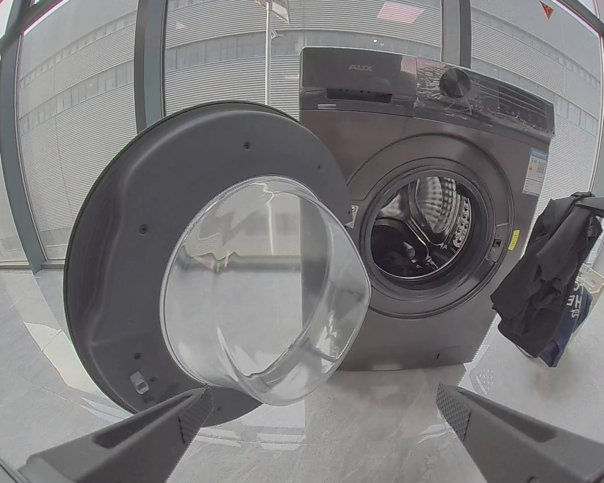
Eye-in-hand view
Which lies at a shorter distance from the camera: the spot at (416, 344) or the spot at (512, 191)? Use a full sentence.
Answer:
For the spot at (416, 344) versus the spot at (512, 191), closer to the camera is the spot at (512, 191).
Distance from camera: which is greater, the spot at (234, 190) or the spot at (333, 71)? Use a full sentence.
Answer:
From the camera's viewpoint, the farther of the spot at (234, 190) and the spot at (333, 71) is the spot at (333, 71).
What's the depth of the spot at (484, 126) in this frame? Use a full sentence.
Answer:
In camera coordinates, the spot at (484, 126) has a depth of 39 cm.
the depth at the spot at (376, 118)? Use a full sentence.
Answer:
The estimated depth of the spot at (376, 118) from the camera is 42 cm.
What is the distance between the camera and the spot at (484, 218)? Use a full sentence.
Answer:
The camera sees the spot at (484, 218) at a depth of 47 cm.
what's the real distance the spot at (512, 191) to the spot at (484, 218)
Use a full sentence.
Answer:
Between the spot at (512, 191) and the spot at (484, 218), the distance is 10 cm.
